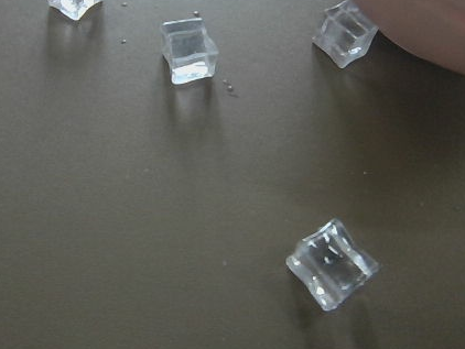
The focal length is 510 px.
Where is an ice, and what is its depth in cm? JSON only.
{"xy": [326, 261], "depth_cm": 19.2}
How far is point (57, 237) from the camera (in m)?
0.193
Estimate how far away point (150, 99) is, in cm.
23.5
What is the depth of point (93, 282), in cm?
18.5
